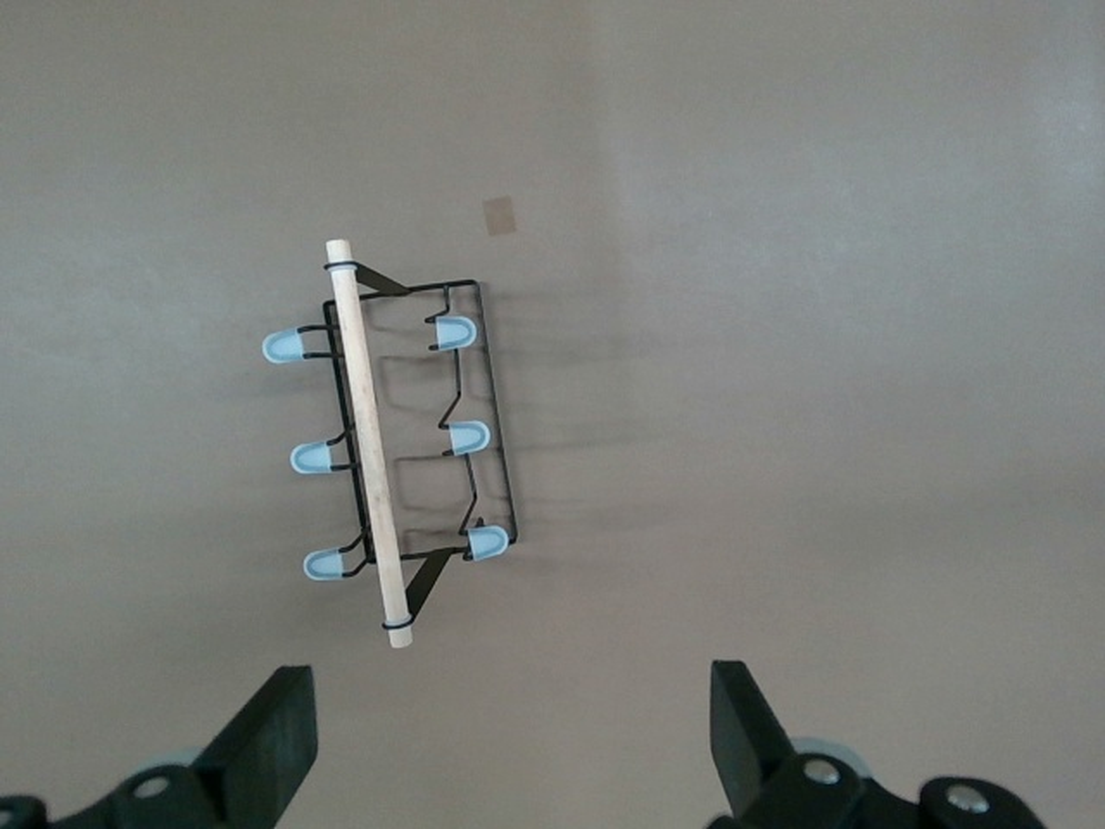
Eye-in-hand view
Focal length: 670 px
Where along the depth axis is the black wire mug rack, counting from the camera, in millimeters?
521 millimeters
